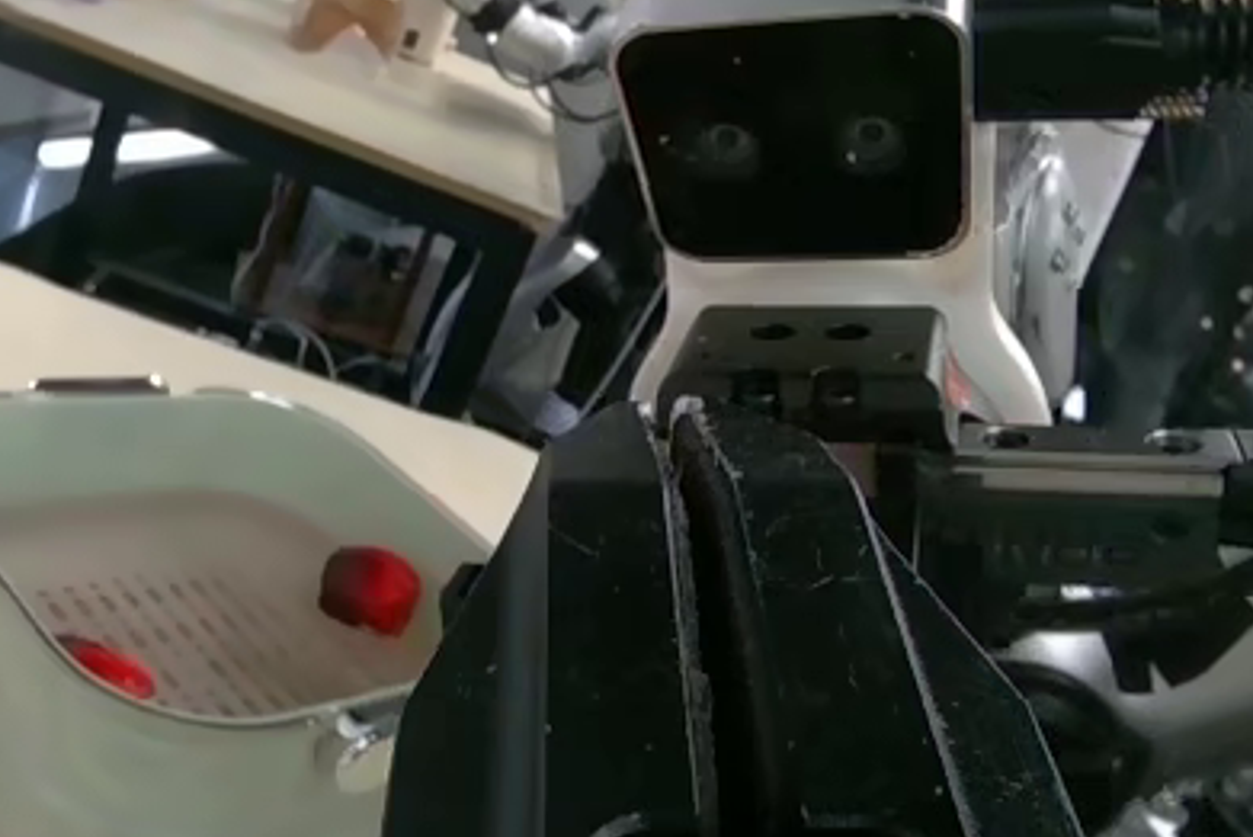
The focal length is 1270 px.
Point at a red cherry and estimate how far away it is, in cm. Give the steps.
Position in the image: (366, 582)
Edges: (326, 575), (419, 602)
Apparent span = sqrt((419 - 326)**2 + (602 - 575)**2) = 97 px
Physical span ~ 3.1 cm
Distance = focal length * physical span / apparent span = 1270 * 3.1 / 97 = 40.6 cm
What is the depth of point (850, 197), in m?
0.158
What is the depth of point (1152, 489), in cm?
16.0
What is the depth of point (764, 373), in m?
0.173
